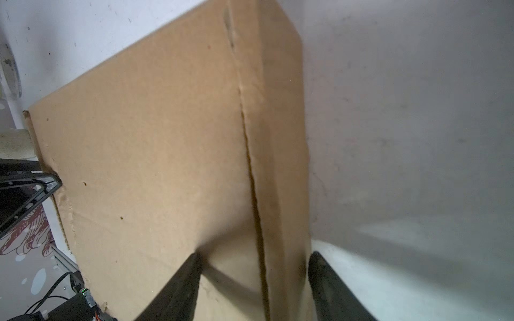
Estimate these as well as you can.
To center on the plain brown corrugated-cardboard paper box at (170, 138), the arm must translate left.
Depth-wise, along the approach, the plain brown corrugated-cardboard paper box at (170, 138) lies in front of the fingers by 13 millimeters.
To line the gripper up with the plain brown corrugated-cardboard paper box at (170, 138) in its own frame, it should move 36 millimeters to the left and 59 millimeters up.
